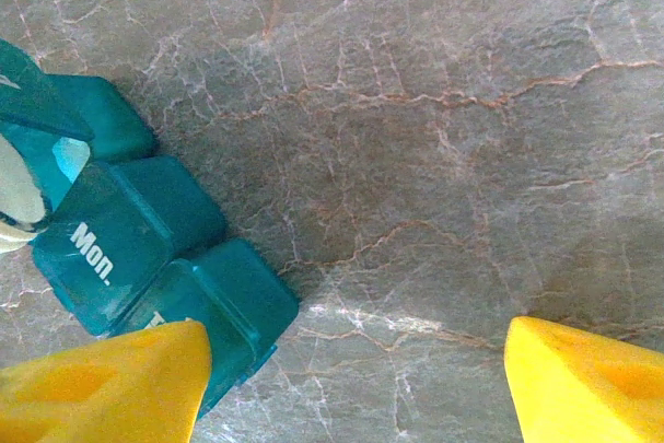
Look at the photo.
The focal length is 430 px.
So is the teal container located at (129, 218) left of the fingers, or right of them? Left, judging by the image.
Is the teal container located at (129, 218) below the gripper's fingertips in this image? No.
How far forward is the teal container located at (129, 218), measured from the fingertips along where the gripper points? 11mm along the approach axis.
